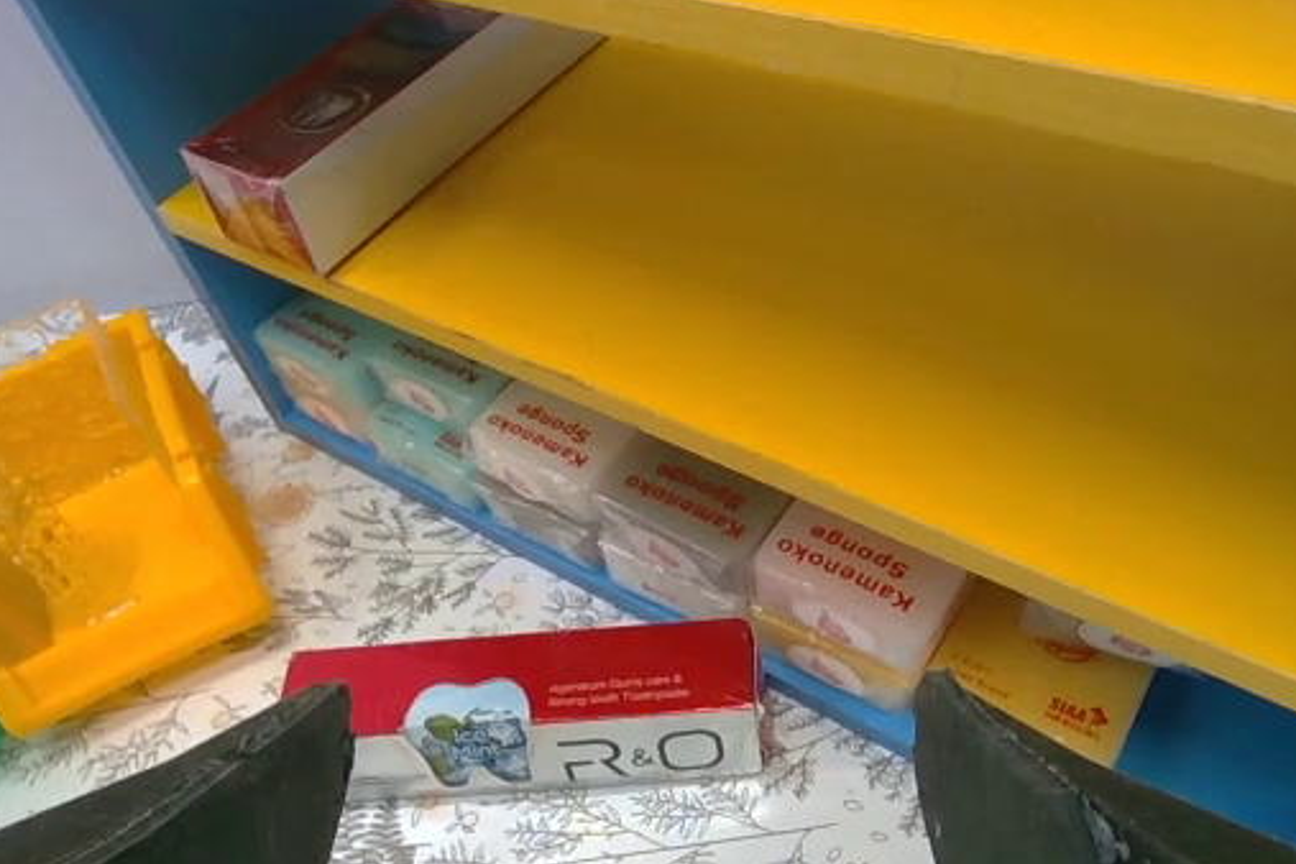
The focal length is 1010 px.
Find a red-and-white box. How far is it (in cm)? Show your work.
Location: (630, 704)
Opposite edges: (519, 633), (529, 789)
Size in pixels = √((529 − 519)² + (789 − 633)²) = 156 px
Real size ≈ 6.0 cm
Distance = focal length × real size / size in pixels = 1010 × 6.0 / 156 = 38.8 cm
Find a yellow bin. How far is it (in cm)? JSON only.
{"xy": [34, 550], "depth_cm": 43.8}
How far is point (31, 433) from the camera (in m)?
0.50
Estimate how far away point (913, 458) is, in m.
0.29
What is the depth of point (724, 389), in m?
0.32
